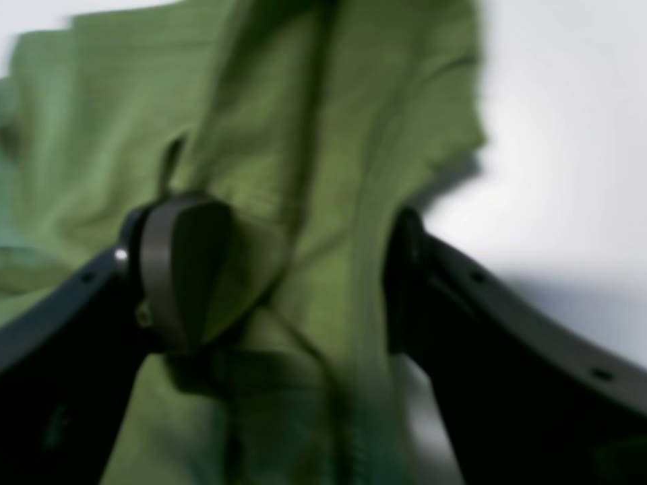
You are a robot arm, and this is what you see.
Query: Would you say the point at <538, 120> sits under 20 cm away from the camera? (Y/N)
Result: Y
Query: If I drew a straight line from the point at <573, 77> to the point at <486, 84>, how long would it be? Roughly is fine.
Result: about 2 cm
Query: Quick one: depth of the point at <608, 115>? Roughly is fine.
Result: about 11 cm
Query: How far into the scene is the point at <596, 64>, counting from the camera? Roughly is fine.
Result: about 11 cm
